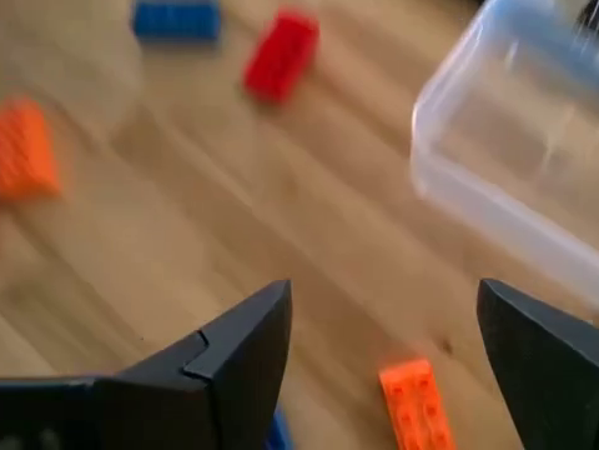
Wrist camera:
- Keeping the blue block at (166, 20) visible while masking the orange block at (20, 158), from which side of the image should a card slide in: right or left?
= left
- Suppose the image were accidentally flipped horizontally. Would the orange block at (20, 158) then show up to the left or right of the blue block at (166, 20)?
= right
- When a scanner sweeps this picture from top to bottom, does it reach the orange block at (20, 158) earlier than the blue block at (166, 20)?
= no
